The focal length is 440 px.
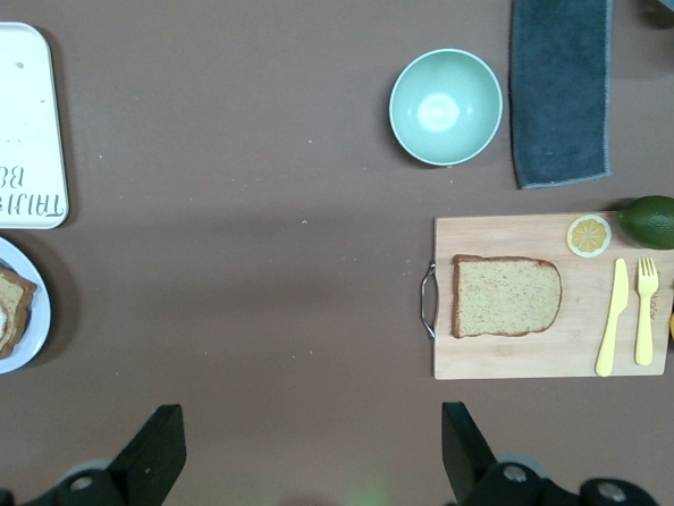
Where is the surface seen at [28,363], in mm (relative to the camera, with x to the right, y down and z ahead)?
(-471, 169, 673)

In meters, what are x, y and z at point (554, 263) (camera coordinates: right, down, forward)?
(0.298, 0.015, 0.596)

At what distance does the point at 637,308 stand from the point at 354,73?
0.505 meters

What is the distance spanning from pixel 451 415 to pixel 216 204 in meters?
0.525

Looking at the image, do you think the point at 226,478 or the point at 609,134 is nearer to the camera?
the point at 609,134

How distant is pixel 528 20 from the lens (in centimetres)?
53.6

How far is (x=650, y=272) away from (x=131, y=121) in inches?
28.80

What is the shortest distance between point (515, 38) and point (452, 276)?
0.316 m

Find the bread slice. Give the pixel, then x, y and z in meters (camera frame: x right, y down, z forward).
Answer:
(506, 296), at (0.237, 0.061, 0.608)

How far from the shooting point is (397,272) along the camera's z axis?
2.025 ft

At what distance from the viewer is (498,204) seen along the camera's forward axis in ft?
1.939

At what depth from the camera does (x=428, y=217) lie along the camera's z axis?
59.9 centimetres

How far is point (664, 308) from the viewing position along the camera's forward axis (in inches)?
23.71

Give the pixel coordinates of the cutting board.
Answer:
(587, 305)

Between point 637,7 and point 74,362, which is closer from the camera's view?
point 637,7

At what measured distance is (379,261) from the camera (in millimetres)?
615

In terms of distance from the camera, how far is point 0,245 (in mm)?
603

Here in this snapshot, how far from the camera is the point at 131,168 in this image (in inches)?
23.68
